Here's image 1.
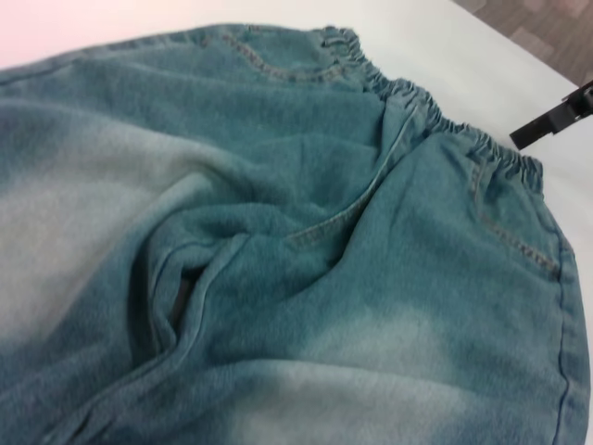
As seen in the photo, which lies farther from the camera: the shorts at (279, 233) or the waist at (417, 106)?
The farther one is the waist.
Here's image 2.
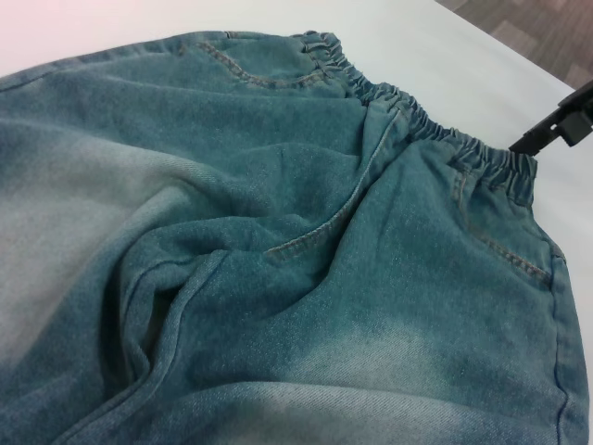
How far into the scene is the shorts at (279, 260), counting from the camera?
The camera is 30.0 cm from the shorts at (279, 260).
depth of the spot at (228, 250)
Around 28.1 cm.
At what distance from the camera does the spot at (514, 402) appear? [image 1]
30.3 cm.
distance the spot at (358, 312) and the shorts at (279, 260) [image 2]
It's about 5.0 cm.
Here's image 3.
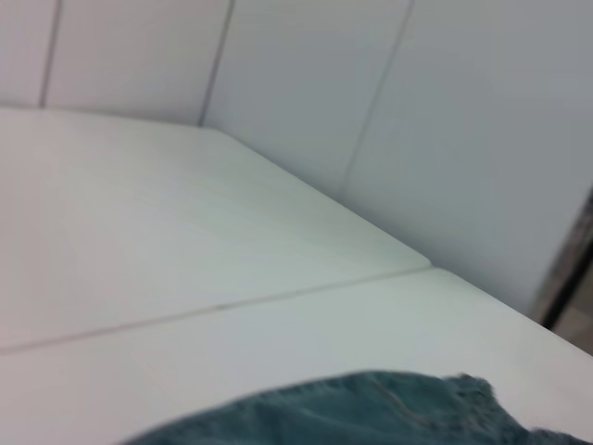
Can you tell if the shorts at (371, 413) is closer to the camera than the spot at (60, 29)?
yes
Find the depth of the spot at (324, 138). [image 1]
Around 37.1 cm.
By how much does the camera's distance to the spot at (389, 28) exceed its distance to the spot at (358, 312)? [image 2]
31.3 cm more distance.
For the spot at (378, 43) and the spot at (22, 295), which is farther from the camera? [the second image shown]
The spot at (378, 43) is further.
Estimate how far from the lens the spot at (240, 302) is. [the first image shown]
Roughly 27.6 cm.
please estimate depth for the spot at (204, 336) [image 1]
About 25.0 cm from the camera.
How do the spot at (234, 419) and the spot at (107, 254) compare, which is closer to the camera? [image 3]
The spot at (234, 419), it seems.
